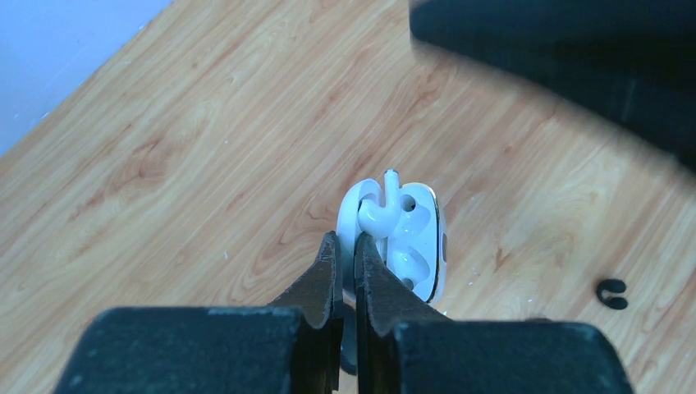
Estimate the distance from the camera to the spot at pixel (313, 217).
36.0 centimeters
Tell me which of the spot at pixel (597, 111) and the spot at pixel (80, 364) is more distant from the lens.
the spot at pixel (597, 111)
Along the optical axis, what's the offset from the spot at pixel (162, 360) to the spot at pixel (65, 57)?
37.1 centimeters
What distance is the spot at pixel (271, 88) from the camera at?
40.5 centimeters
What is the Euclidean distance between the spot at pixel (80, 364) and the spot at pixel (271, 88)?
40.7 centimeters
